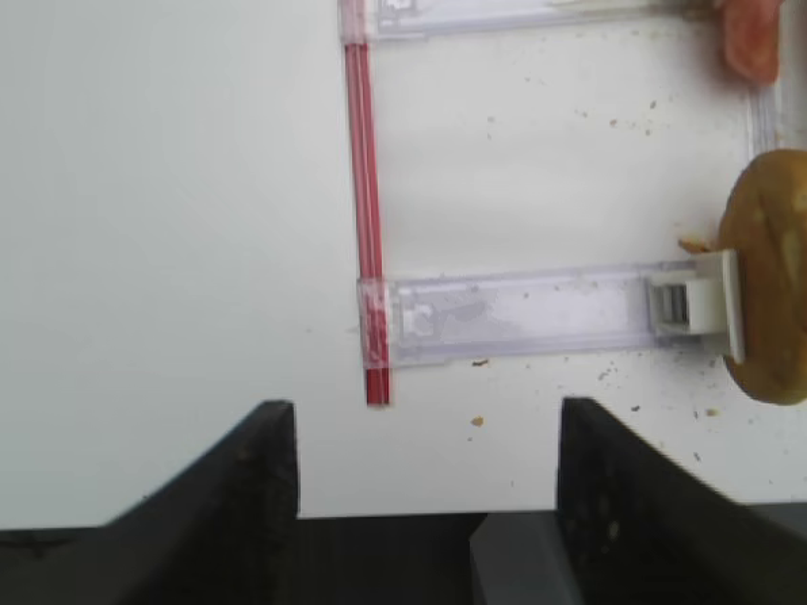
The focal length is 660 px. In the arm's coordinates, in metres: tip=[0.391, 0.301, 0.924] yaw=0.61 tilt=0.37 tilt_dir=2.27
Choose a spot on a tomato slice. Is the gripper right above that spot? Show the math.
Tomato slice: at (752, 20)
Going straight down, the gripper lands at: (437, 356)
Gap right in the picture ≈ 0.113 m
Gap up in the picture ≈ 0.123 m
Picture right, in the arm's axes = (cos(yaw), sin(yaw)) = (cos(0.61), sin(0.61)) = (0.820, 0.573)
Picture up, in the arm's axes = (-sin(yaw), cos(yaw)) = (-0.573, 0.820)
Move = gap right · picture right + gap up · picture up = 0.113 · (0.820, 0.573) + 0.123 · (-0.573, 0.820) = (0.022, 0.166) m
Target = tip + move = (0.391, 0.301) + (0.022, 0.166) = (0.413, 0.467) m
Length of the move = √(0.022² + 0.166²) = 0.167 m
Lined up (within 0.02 m)? 0.167 ≥ 0.02, so no
